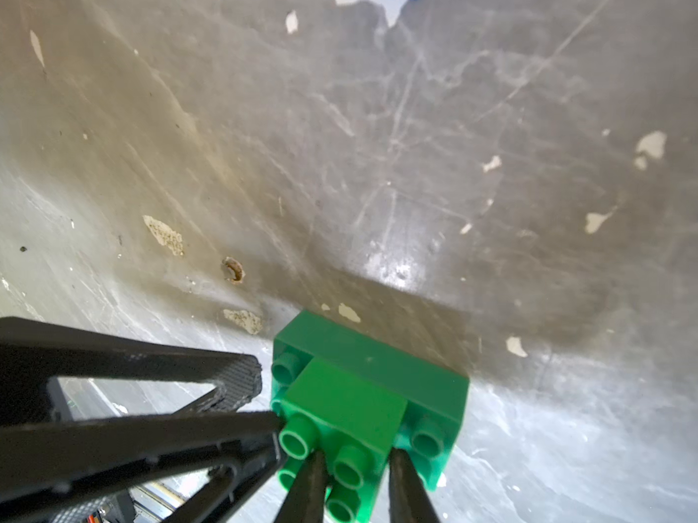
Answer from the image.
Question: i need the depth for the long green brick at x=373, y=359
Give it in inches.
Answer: 3.9in.

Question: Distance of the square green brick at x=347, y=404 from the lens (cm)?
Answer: 8.9cm.

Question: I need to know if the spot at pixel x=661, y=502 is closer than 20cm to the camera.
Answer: Yes.

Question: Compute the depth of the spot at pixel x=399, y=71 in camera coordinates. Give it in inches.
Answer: 3.0in.

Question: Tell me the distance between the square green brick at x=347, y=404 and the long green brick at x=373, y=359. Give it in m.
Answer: 0.016m.

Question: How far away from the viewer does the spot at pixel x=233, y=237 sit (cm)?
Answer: 11.2cm.

